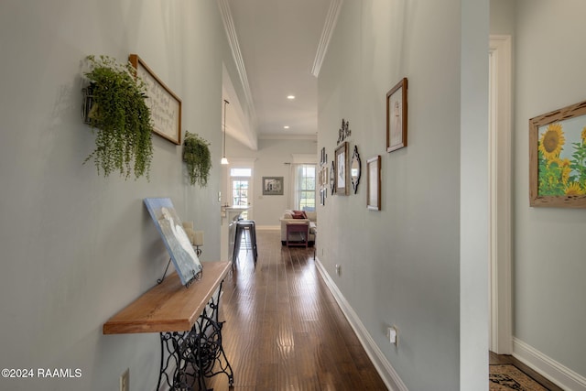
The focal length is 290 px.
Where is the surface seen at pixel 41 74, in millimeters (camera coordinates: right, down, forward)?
(-703, -338, 798)

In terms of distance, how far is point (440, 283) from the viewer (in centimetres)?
132

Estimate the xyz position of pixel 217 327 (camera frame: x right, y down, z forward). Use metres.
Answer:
(-0.48, 0.84, 1.82)

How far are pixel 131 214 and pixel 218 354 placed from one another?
1.29m

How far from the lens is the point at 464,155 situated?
3.92 feet

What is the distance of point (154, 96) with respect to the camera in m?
1.52

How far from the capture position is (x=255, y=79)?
18.2ft

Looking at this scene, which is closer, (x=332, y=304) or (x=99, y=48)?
(x=99, y=48)

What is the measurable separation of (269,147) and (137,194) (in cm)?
942

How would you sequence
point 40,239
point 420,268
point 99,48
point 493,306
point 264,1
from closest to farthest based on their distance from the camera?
1. point 40,239
2. point 99,48
3. point 420,268
4. point 493,306
5. point 264,1

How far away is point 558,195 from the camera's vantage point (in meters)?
1.92

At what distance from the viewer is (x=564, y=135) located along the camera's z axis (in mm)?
1887

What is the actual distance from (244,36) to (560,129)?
3.72m

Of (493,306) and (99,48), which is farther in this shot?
(493,306)

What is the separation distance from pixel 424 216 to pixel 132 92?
1.42 m

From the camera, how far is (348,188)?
9.86ft

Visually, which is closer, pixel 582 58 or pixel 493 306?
pixel 582 58

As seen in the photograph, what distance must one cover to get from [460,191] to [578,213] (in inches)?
50.3

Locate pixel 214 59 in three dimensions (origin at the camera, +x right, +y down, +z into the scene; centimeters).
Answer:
(-83, -144, 304)

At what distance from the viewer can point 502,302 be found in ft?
7.31

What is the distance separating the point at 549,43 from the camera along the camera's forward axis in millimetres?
1989

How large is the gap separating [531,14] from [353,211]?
80.2 inches

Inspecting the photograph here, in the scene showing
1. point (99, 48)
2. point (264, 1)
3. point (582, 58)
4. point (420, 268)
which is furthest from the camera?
point (264, 1)
